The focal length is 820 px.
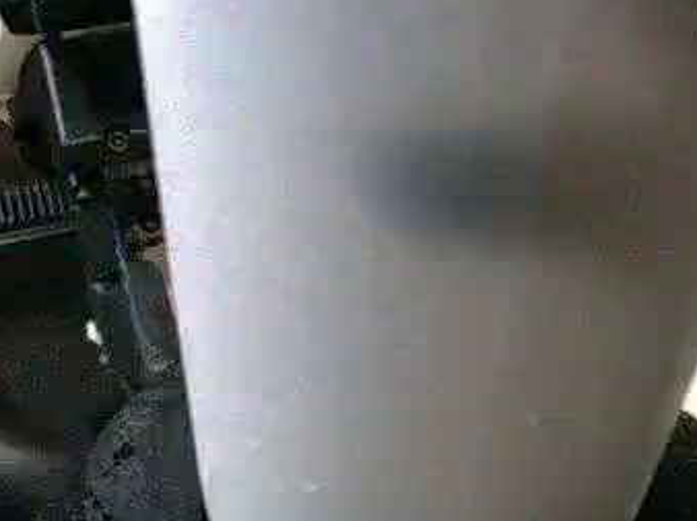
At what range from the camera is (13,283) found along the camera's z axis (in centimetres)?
23.5

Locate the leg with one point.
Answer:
(491, 248)

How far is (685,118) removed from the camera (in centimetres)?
4.6

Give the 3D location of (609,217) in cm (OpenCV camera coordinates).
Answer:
(1.5, -0.2, 4.8)

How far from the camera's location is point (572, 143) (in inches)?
1.78

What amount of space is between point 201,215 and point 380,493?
0.077 ft

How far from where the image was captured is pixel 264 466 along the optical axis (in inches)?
2.39

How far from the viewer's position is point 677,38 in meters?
0.043

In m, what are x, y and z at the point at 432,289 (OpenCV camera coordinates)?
(0.005, 0.002, 0.050)

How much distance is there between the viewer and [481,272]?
4.9 cm

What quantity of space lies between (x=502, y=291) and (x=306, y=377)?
15 millimetres

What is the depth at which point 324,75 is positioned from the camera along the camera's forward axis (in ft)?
0.148

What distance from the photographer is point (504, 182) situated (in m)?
0.046
